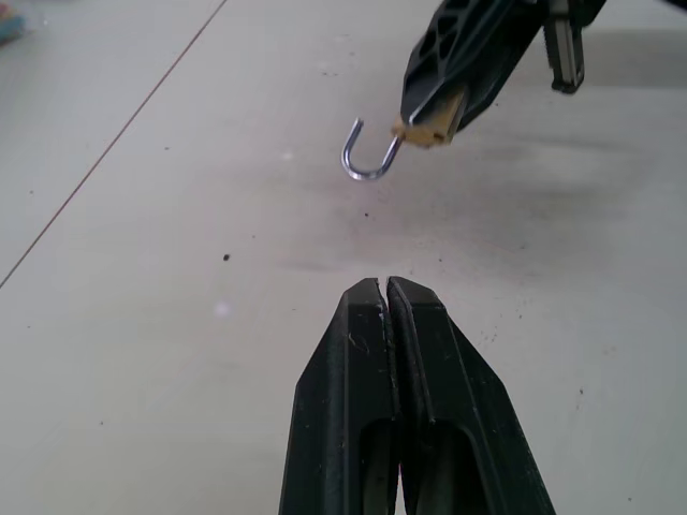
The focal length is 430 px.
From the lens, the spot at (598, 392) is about 146 mm away.
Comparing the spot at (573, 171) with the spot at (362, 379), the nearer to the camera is the spot at (362, 379).
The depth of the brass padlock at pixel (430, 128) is 149 mm.
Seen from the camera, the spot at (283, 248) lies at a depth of 188 mm.
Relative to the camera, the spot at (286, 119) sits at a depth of 242 mm.
